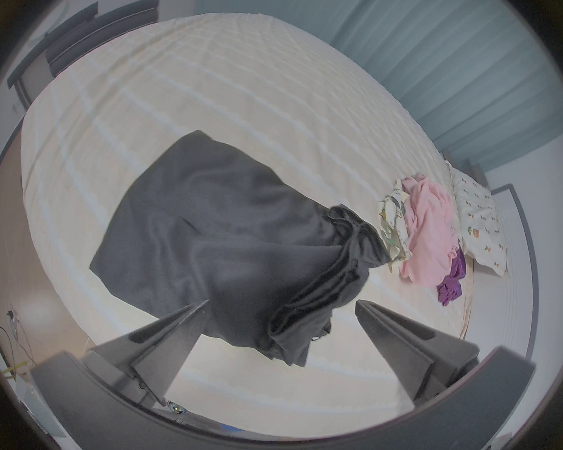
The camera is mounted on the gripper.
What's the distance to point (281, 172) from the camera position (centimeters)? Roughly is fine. 22 cm
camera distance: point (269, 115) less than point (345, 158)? yes
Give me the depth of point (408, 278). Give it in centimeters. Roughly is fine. 27 cm
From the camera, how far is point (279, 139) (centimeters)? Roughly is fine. 23 cm
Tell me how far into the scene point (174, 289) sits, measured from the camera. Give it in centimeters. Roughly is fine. 12 cm
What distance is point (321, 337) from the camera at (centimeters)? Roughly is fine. 18 cm
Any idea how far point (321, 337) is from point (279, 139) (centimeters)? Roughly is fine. 30 cm
